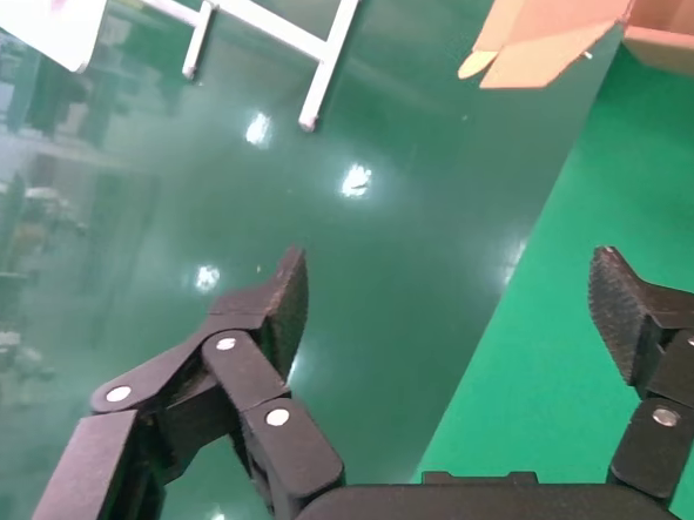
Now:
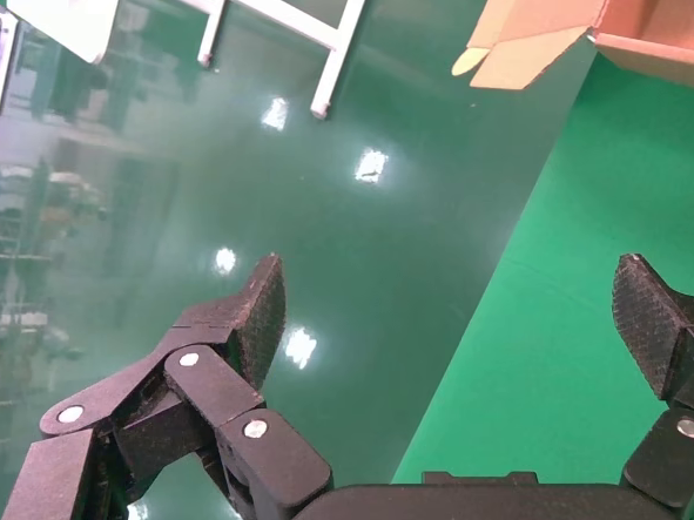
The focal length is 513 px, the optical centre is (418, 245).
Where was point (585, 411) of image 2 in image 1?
[613, 422]
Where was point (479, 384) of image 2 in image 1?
[497, 396]
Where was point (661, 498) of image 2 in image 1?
on the gripper
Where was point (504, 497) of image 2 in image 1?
on the gripper
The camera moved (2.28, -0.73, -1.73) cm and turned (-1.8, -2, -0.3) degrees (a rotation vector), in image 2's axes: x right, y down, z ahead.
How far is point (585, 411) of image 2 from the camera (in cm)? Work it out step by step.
In image 1: (613, 422)
Lens distortion: small
Without the rotation = (613, 422) rotated by (1.8, 2, 0.3) degrees = (631, 408)
Parallax in x = 631 − 585 = 46 px
Pixels from centre = 631 − 418 = 213 px
Depth = (focal length × move right − pixels from centre × move ahead) ÷ parallax = (513 × 2.28 − 213 × (-1.73)) ÷ 46 = (1169.64 − (-368.49)) ÷ 46 = 1538.13 ÷ 46 = 33.4 cm
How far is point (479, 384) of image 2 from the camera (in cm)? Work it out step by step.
In image 1: (497, 396)
Lens distortion: small
Without the rotation = (497, 396) rotated by (1.8, 2, 0.3) degrees = (514, 380)
Parallax in x = 514 − 479 = 35 px
Pixels from centre = 514 − 418 = 96 px
Depth = (focal length × move right − pixels from centre × move ahead) ÷ parallax = (513 × 2.28 − 96 × (-1.73)) ÷ 35 = (1169.64 − (-166.08)) ÷ 35 = 1335.72 ÷ 35 = 38.2 cm
